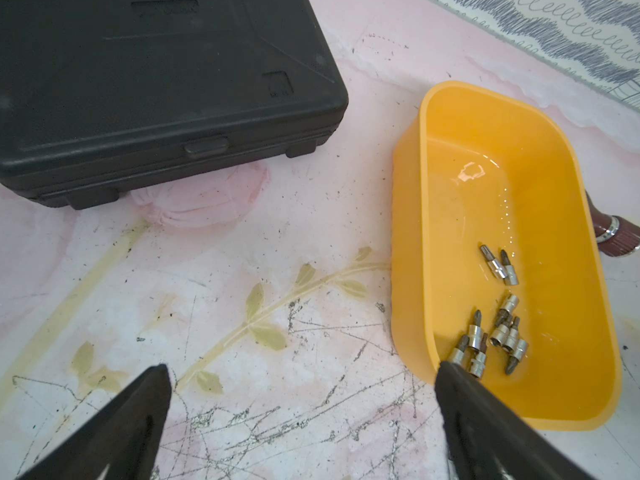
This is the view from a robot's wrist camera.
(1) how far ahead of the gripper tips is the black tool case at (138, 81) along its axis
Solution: I'd say 13.2 centimeters.
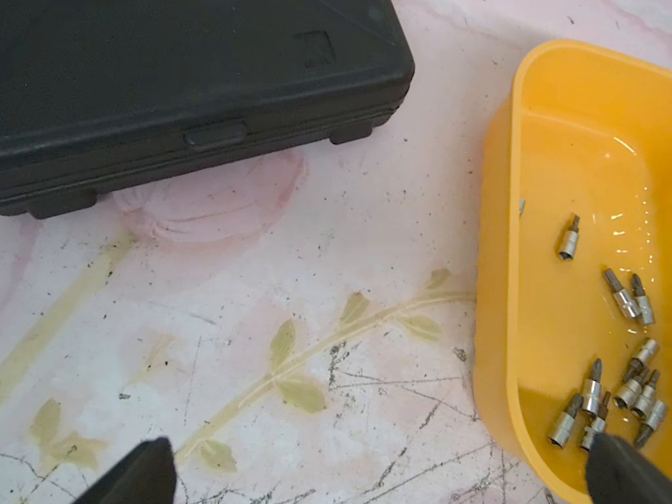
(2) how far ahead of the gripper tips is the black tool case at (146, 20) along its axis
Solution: I'd say 16.5 centimeters.
